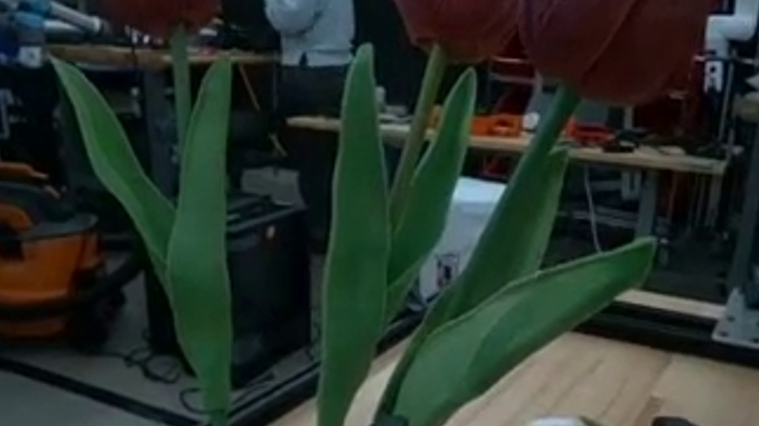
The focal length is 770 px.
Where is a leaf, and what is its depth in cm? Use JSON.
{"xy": [354, 295], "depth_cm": 18.2}
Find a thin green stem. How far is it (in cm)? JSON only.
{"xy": [182, 34], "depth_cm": 22.6}
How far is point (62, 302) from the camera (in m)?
2.589
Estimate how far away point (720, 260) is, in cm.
345.9
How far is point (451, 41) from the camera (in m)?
0.162
